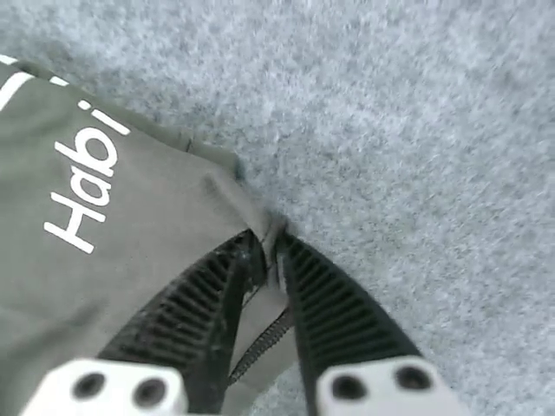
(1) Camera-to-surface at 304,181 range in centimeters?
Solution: Roughly 15.9 cm
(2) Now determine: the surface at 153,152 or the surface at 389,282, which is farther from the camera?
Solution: The surface at 389,282
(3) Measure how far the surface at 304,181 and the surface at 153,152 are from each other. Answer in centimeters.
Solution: Roughly 6.0 cm
